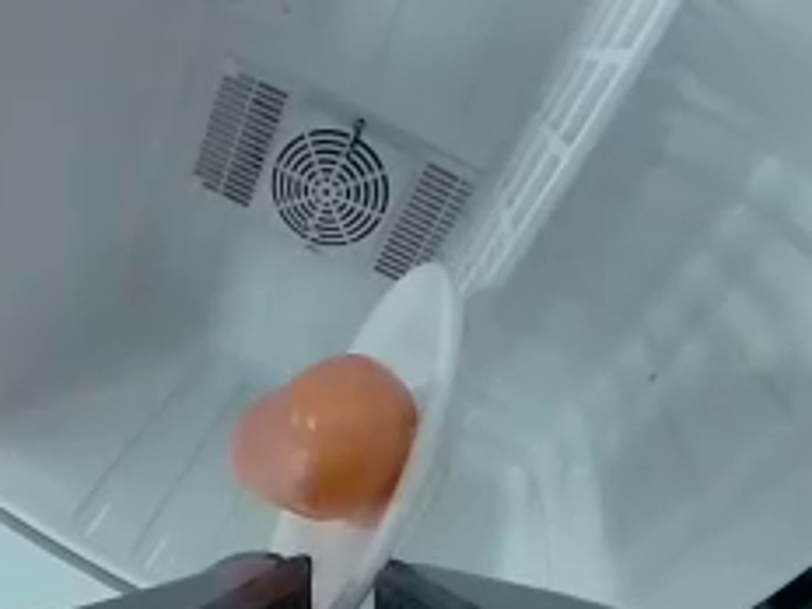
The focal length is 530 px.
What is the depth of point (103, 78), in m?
0.27
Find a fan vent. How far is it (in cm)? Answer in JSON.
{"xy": [327, 183], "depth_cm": 34.0}
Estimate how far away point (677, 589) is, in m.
0.22
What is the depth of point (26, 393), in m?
0.32
